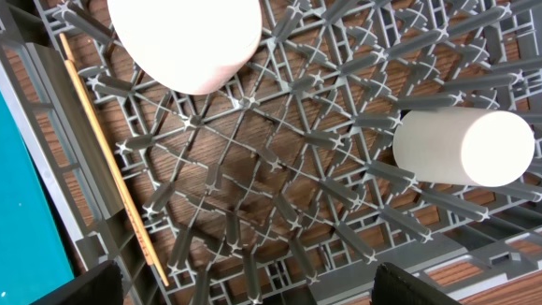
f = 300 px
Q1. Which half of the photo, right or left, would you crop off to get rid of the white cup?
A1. Right

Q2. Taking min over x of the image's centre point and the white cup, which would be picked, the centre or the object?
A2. The centre

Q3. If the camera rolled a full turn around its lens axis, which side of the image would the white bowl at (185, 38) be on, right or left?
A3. Left

